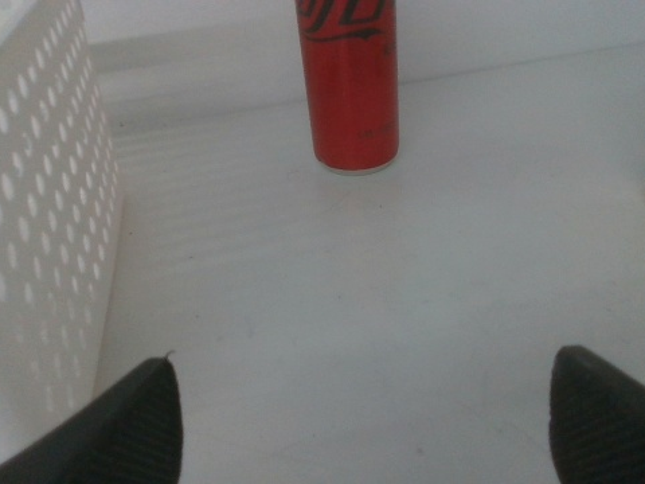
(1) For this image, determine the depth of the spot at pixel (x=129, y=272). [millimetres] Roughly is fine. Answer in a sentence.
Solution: The depth at the spot at pixel (x=129, y=272) is 329 millimetres.
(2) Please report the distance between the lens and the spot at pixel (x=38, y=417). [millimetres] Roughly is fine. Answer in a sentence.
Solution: The spot at pixel (x=38, y=417) lies at roughly 205 millimetres from the camera.
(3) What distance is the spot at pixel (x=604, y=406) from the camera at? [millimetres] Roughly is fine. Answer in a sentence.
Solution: The spot at pixel (x=604, y=406) has a depth from the camera of 94 millimetres.
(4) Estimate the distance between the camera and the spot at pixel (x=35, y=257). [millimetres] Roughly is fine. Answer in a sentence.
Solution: Measured from the camera, the spot at pixel (x=35, y=257) is 215 millimetres away.
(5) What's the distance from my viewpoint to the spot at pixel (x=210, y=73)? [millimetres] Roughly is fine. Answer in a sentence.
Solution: The spot at pixel (x=210, y=73) is at a depth of 479 millimetres.
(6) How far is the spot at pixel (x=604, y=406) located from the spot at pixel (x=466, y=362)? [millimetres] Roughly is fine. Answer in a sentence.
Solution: Between the spot at pixel (x=604, y=406) and the spot at pixel (x=466, y=362), the distance is 161 millimetres.
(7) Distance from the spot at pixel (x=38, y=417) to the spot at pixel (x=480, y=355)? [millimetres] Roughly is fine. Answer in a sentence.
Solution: A string stretched from the spot at pixel (x=480, y=355) to the spot at pixel (x=38, y=417) would measure 168 millimetres.
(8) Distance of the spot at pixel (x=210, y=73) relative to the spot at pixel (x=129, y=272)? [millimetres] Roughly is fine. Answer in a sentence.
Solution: The segment joining the spot at pixel (x=129, y=272) and the spot at pixel (x=210, y=73) has a length of 210 millimetres.
